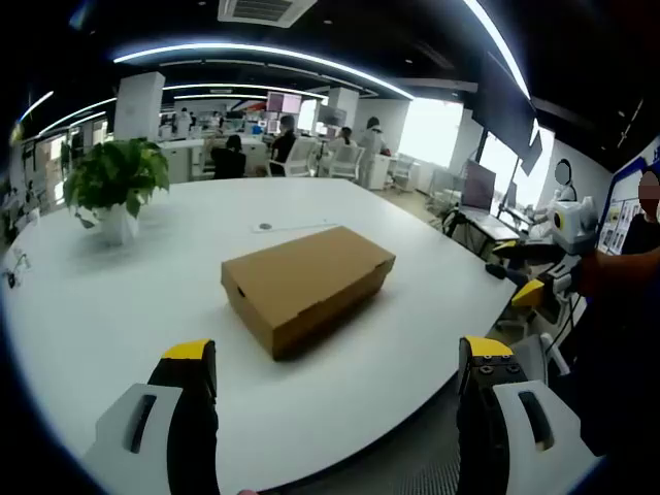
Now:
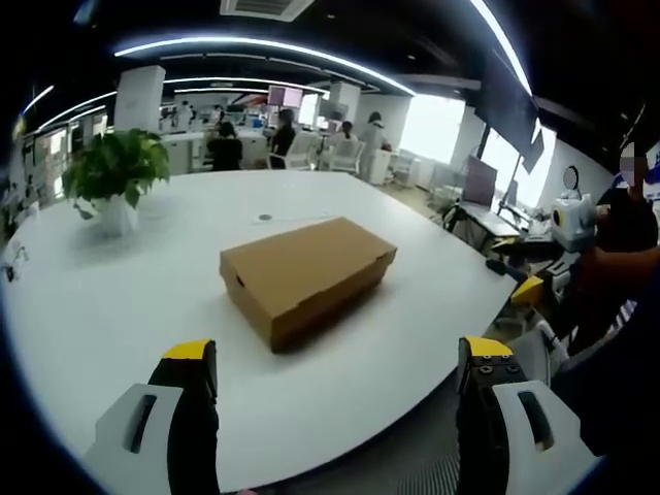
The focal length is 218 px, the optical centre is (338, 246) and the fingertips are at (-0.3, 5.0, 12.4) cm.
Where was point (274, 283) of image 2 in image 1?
[275, 293]
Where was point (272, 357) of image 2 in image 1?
[274, 364]
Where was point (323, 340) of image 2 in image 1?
[323, 348]
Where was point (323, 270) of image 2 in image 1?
[322, 279]
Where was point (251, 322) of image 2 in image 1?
[252, 331]
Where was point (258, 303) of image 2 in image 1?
[259, 314]
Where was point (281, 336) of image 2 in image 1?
[282, 346]
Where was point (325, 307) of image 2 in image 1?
[325, 316]
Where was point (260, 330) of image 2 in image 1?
[261, 339]
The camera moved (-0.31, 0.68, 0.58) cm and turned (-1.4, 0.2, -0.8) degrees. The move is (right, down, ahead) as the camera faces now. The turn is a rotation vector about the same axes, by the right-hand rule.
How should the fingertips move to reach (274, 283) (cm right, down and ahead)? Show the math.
Same point in image 1: (275, 293)
Lens distortion: small
Without the rotation = (275, 293) rotated by (1.4, -0.2, 0.8) degrees = (274, 287)
Disparity in y = 287 - 283 = 4 px, too small to triangulate
Depth: about 28.3 cm
Right of the camera: about -8.6 cm
Down from the camera: about 5.0 cm
From the fingertips = (right, down, depth) - fingertips = (-8.6, 5.0, 28.3) - (-0.3, 5.0, 12.4) = (-8.3, 0.0, 15.9) cm
If I closed now, would that point be between the fingertips? no
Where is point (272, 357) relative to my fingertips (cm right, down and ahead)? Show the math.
Same point in image 1: (274, 364)
Lens distortion: too large to triangulate
Depth: about 27.7 cm
Right of the camera: about -9.5 cm
Down from the camera: about 16.2 cm
From the fingertips = (right, down, depth) - fingertips = (-9.5, 16.2, 27.7) - (-0.3, 5.0, 12.4) = (-9.2, 11.2, 15.3) cm
If I closed now, would that point be between the fingertips? no
